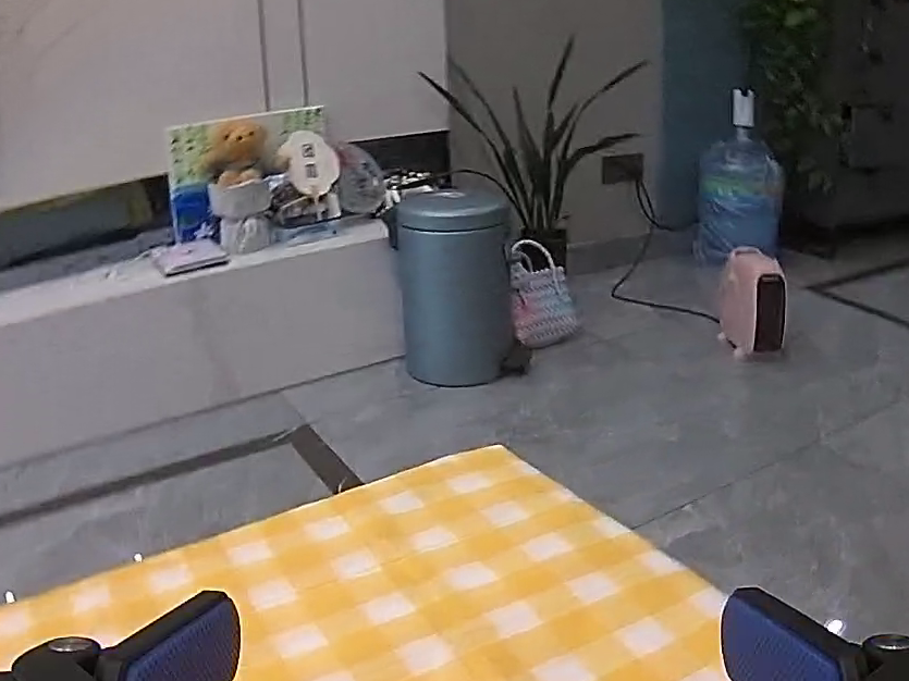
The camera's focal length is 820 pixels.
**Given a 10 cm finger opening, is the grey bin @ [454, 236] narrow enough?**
No.

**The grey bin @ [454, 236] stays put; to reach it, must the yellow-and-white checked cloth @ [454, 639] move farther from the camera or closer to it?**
Farther.

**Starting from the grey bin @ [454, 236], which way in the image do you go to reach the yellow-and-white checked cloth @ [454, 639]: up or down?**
Down.

